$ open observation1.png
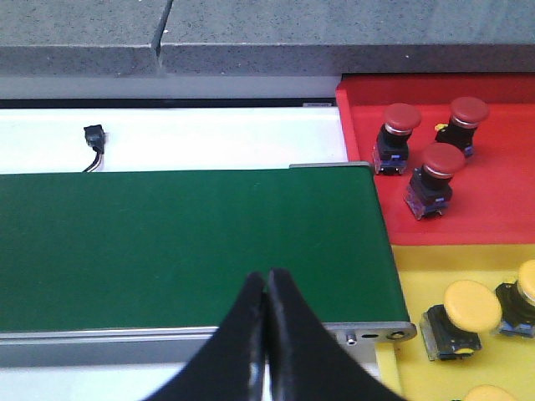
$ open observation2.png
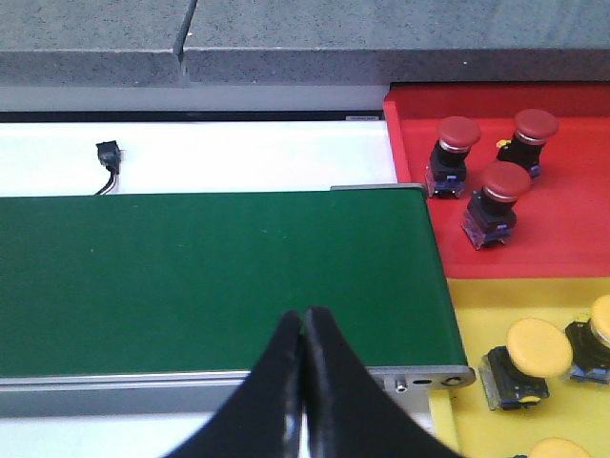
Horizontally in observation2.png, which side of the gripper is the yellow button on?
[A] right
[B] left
A
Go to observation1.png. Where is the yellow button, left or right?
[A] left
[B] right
B
